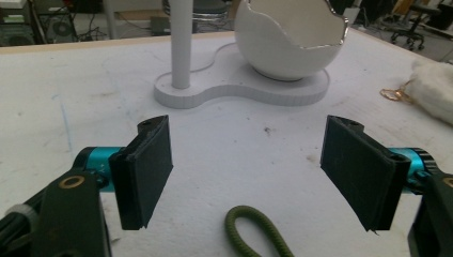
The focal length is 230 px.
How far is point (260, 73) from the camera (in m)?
0.301
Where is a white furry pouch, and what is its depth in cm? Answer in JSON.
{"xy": [426, 91], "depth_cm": 31.7}
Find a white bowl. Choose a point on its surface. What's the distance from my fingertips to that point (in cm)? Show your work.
Where the fingertips would meet: pixel (247, 141), depth ≈ 11.2 cm
White bowl: pixel (272, 36), depth ≈ 24.2 cm
Ahead = object depth − fingertip depth = 24.2 − 11.2 = 13.0 cm
Right of the fingertips ≈ 3.9 cm
Down from the fingertips ≈ -10.2 cm
Total distance = √(ahead² + right² + down²) = √(13.0² + 3.9² + (-10.2)²) = 17.0 cm
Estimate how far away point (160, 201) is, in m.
0.161
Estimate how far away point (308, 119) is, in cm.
26.5
